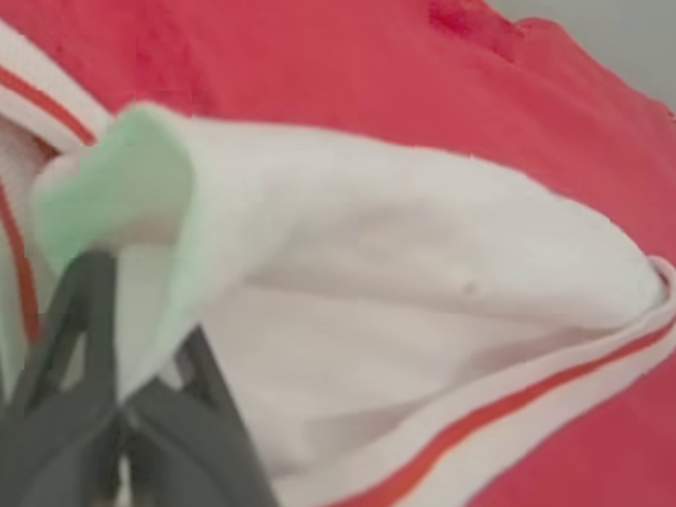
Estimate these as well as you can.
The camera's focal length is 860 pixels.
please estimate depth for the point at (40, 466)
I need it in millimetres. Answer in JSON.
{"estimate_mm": 71}
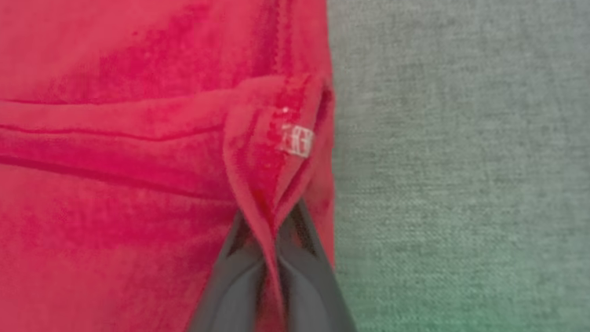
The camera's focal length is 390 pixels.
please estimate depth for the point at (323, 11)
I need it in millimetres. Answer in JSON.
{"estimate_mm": 111}
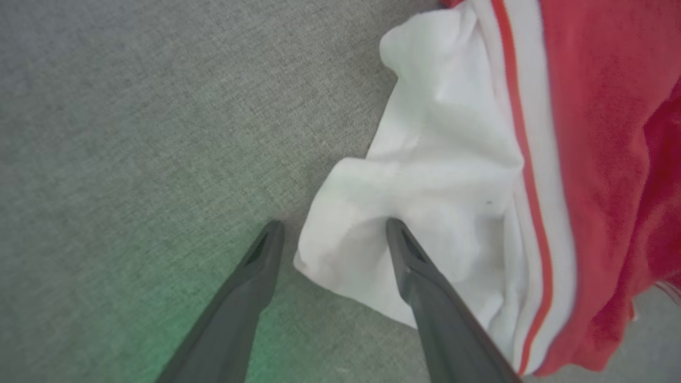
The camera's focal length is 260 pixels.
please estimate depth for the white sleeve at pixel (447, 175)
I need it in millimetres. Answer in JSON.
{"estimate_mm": 101}
